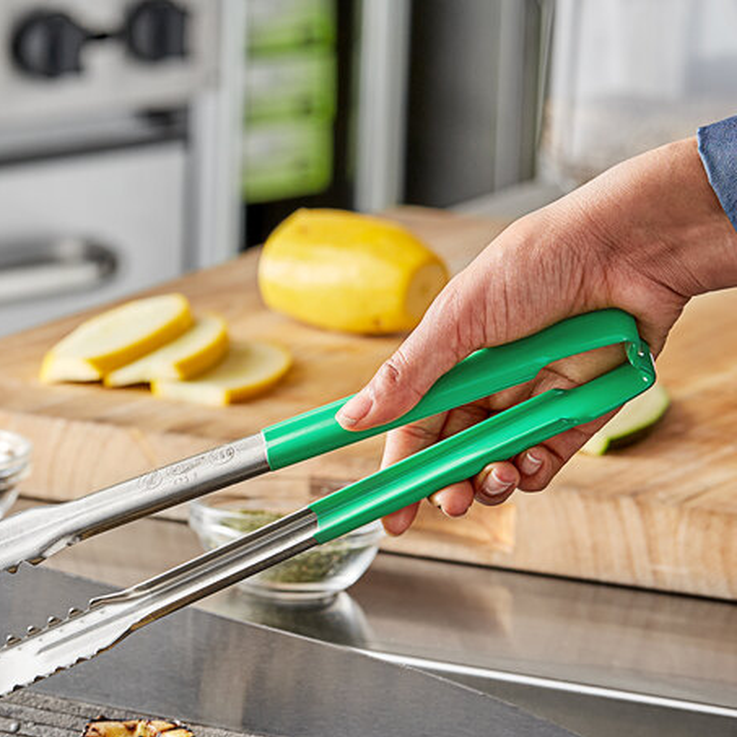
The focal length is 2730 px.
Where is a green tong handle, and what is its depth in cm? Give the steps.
Pixel: (457, 384)
Endpoints: (269, 453), (633, 319)
Size in pixels = sqrt((633 - 269)**2 + (453 - 319)**2) = 388 px
True size ~ 14.9 cm
Distance = focal length * true size / size in pixels = 2730 * 14.9 / 388 = 104.8 cm
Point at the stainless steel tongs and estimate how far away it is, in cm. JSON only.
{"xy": [243, 466], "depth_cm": 97.5}
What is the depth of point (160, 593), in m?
0.957
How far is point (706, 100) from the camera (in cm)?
178.7
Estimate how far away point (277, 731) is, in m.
1.064
